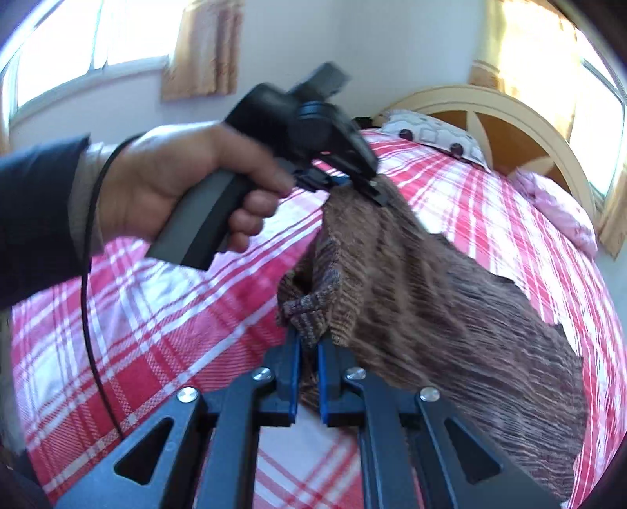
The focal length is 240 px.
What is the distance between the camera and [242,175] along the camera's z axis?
0.139 metres

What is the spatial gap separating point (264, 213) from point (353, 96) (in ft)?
6.295

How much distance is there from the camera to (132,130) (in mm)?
802

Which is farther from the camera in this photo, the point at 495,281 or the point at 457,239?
the point at 457,239

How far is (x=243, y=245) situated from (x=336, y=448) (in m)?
0.139

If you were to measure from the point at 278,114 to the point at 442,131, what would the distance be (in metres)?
1.187

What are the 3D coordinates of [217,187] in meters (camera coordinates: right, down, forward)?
(-0.053, -0.048, 0.131)

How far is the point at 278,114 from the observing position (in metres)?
0.119

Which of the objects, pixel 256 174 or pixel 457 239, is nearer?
pixel 256 174

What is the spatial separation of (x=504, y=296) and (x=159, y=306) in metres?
0.347

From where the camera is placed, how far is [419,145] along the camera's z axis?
0.921m

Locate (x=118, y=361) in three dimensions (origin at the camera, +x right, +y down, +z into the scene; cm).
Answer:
(-13.8, 6.9, 12.6)

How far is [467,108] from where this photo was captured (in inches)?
39.52

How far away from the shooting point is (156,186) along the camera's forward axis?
11.0cm

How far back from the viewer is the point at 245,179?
14.1 centimetres

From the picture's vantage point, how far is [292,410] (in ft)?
0.221

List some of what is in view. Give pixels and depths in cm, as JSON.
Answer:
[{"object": "garment", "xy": [431, 305], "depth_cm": 19.0}]

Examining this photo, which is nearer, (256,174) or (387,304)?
(256,174)
